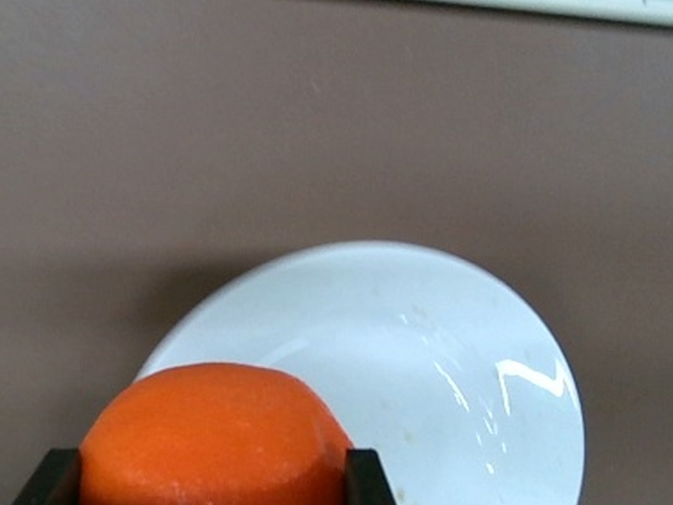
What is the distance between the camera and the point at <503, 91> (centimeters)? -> Its depth is about 33.6 cm.
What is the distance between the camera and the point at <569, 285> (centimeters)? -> Its depth is about 36.7 cm.
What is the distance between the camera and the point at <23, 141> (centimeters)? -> Its depth is about 27.6 cm.
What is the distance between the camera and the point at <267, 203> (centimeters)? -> Its depth is about 31.3 cm.
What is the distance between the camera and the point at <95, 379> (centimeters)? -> Its depth is about 30.5 cm.
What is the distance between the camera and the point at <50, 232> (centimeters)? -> Its depth is about 28.7 cm.
